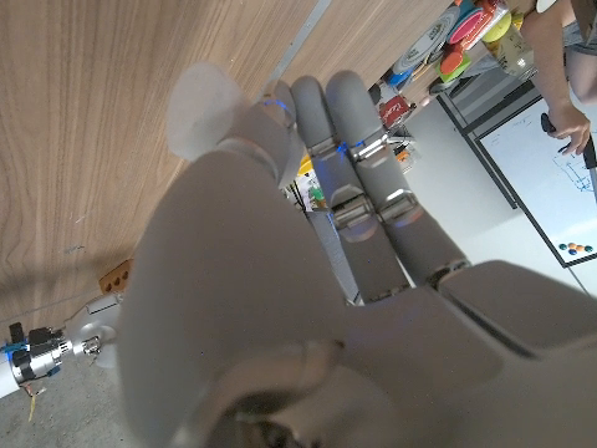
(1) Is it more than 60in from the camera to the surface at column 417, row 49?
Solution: No.
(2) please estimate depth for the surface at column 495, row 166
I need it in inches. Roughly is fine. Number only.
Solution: 68
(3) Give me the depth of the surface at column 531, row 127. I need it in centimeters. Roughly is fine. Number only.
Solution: 162
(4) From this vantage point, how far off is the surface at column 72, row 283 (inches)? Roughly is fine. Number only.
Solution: 21
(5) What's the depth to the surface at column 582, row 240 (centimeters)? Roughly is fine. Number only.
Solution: 160
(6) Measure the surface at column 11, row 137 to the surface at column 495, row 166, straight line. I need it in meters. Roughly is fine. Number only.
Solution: 2.04
